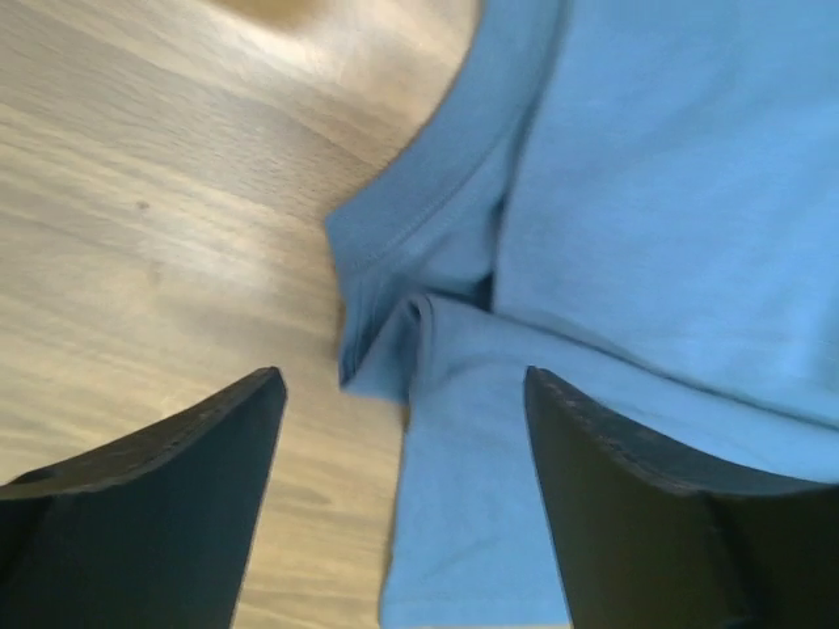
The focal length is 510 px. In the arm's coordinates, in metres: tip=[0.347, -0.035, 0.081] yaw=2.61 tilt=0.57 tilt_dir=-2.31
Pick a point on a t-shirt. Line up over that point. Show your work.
T-shirt: at (610, 212)
Spot straight below the gripper: (388, 309)
Gap right in the picture ≈ 0.089 m
Gap up in the picture ≈ 0.037 m
Picture right, in the arm's axes = (cos(yaw), sin(yaw)) = (cos(2.61), sin(2.61)) = (-0.862, 0.507)
Picture up, in the arm's axes = (-sin(yaw), cos(yaw)) = (-0.507, -0.862)
Move = gap right × picture right + gap up × picture up = 0.089 × (-0.862, 0.507) + 0.037 × (-0.507, -0.862) = (-0.095, 0.013) m
Target = tip + move = (0.347, -0.035) + (-0.095, 0.013) = (0.252, -0.022) m
Length of the move = √((-0.095)² + 0.013²) = 0.096 m
Lined up before moving (within 0.02 m)? 0.096 ≥ 0.02, so no
